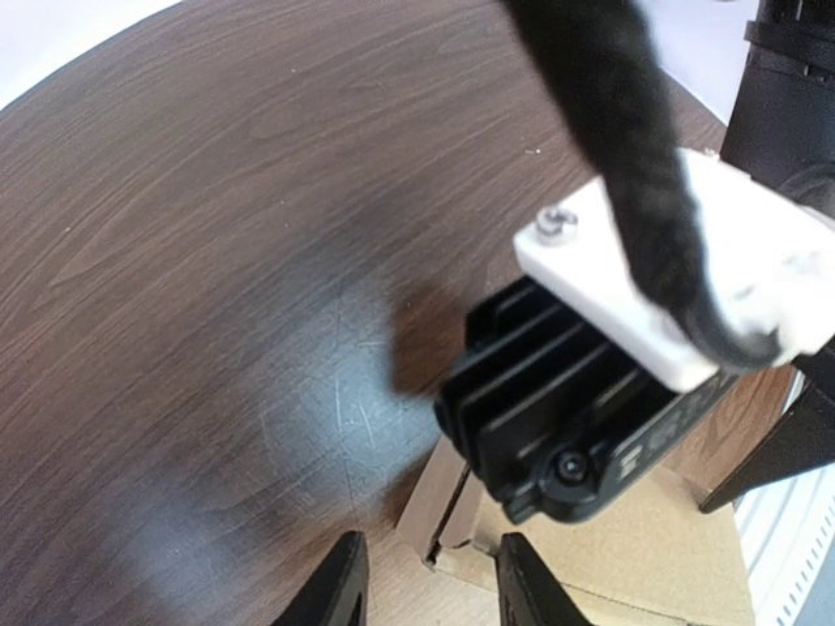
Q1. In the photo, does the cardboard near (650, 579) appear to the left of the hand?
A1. No.

